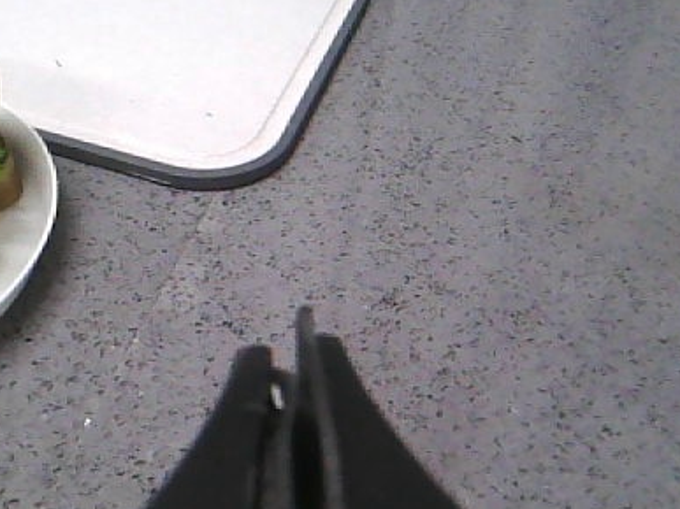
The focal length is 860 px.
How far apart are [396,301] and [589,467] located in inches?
3.47

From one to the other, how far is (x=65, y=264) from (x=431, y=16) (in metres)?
0.280

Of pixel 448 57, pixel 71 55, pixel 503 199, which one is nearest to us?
pixel 503 199

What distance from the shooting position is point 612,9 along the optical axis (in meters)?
0.543

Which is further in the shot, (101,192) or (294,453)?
(101,192)

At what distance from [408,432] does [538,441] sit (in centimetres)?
4.4

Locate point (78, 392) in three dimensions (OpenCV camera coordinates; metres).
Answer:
(-0.087, 0.046, 0.289)

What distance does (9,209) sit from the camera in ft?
1.107

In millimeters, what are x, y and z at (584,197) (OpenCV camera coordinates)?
(110, -26, 403)

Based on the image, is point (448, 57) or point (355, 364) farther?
point (448, 57)

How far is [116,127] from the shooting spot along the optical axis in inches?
15.02

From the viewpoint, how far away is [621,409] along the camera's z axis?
319mm

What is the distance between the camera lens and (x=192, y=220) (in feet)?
1.169

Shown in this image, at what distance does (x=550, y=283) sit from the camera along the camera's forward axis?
359 millimetres

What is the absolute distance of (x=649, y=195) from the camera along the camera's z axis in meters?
0.410

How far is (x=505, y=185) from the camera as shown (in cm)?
40.1

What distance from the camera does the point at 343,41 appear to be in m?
0.462

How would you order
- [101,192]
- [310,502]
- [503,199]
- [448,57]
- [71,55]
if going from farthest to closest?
[448,57] > [71,55] > [503,199] > [101,192] > [310,502]

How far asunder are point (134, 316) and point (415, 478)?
24.6cm

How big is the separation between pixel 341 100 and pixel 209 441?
0.357 metres

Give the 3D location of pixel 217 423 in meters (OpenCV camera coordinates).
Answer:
(-0.013, 0.018, 0.092)

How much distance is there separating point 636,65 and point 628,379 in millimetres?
235

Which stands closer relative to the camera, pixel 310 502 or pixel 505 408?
pixel 310 502
